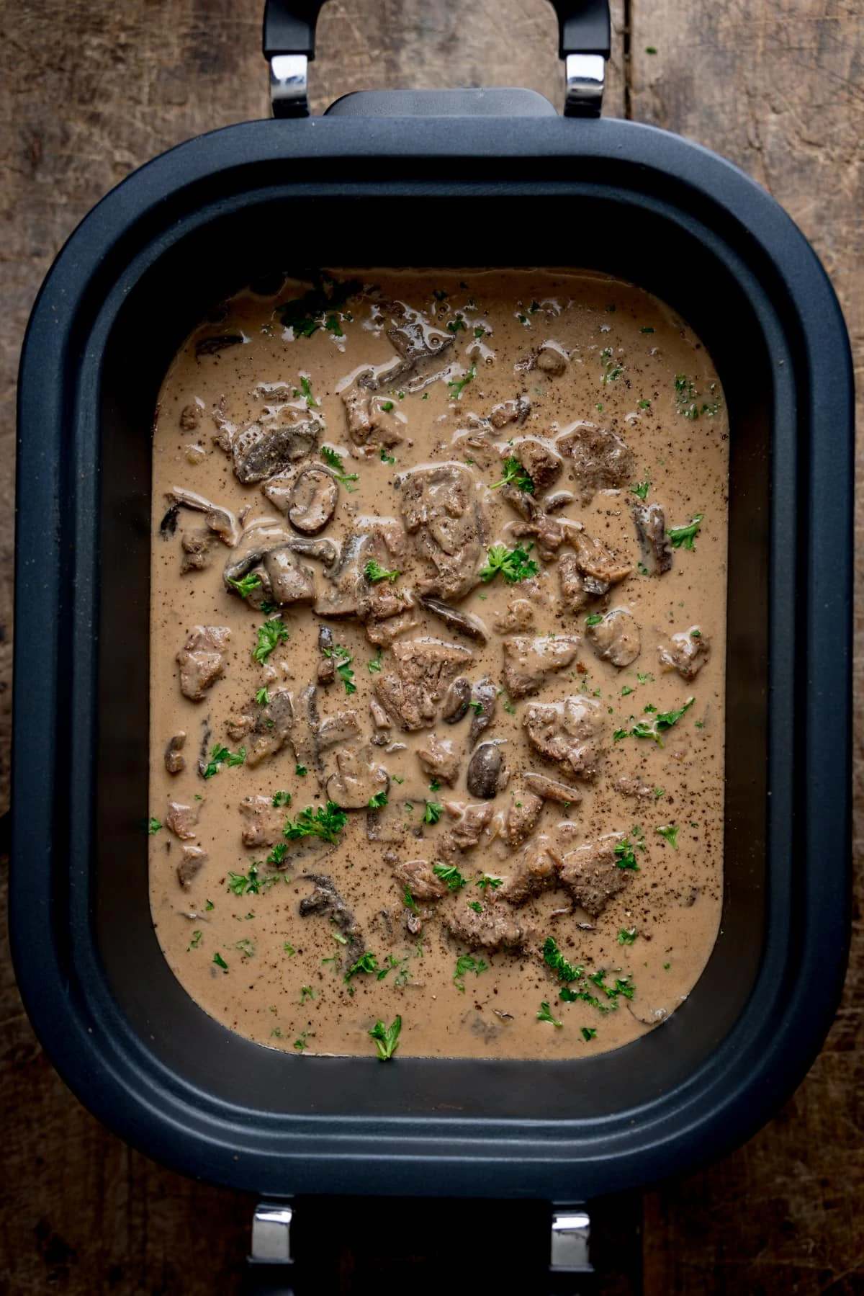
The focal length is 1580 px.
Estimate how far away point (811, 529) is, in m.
0.467
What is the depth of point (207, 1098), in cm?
49.5
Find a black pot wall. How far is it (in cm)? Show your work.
Position in the image: (105, 655)
Opposite edges: (416, 1191), (439, 126)
Size in the image = √((439 − 416)² + (1191 − 126)²) = 1065 px
Actual size ≈ 32.5 cm
Depth = focal length × actual size ÷ size in the image = 1580 × 32.5 ÷ 1065 = 48.2 cm
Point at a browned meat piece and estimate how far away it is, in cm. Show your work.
Position in the image: (443, 526)
Opposite edges: (433, 468), (456, 598)
Size in the image = √((456 − 433)² + (598 − 468)²) = 132 px
Actual size ≈ 4.3 cm
Depth = focal length × actual size ÷ size in the image = 1580 × 4.3 ÷ 132 = 51.5 cm
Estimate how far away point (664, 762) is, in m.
0.522
